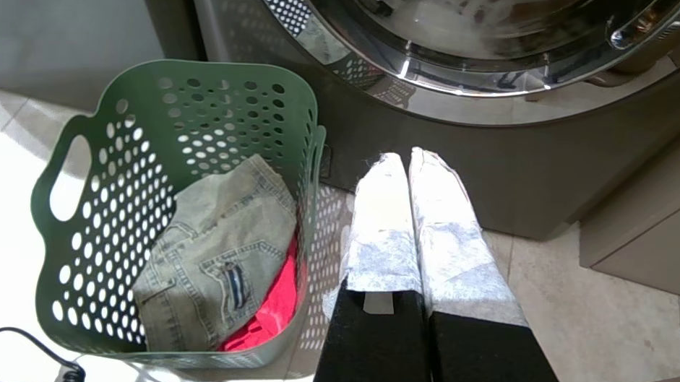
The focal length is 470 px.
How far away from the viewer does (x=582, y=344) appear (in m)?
0.797

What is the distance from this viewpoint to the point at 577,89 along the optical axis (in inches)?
20.36

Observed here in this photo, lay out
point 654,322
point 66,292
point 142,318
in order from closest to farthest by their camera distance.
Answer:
point 66,292 < point 142,318 < point 654,322

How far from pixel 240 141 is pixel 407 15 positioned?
36.2cm

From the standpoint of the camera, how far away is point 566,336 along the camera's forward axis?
0.802m

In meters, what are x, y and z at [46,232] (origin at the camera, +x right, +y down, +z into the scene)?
(-0.298, 0.042, 0.498)

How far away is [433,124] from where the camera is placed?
651 millimetres

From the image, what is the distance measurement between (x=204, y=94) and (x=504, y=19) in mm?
419

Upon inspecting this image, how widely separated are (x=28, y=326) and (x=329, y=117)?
1.853ft

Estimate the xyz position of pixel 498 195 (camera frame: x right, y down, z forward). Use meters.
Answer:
(0.261, 0.006, 0.762)

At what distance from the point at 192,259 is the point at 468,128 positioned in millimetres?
421

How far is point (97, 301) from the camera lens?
22.96 inches

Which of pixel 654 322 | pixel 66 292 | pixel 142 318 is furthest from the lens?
pixel 654 322

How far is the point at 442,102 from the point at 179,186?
47.2 cm

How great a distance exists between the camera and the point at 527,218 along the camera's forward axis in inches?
31.63

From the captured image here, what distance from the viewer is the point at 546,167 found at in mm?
672

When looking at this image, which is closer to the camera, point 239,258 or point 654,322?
point 239,258

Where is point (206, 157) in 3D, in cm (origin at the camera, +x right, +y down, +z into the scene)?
(-22.0, -5.7, 79.6)

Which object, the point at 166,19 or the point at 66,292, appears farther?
the point at 166,19

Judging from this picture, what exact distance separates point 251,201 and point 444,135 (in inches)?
11.92

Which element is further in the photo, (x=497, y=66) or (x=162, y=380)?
(x=162, y=380)

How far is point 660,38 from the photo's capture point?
1.460 ft

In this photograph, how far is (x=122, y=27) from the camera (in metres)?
0.722
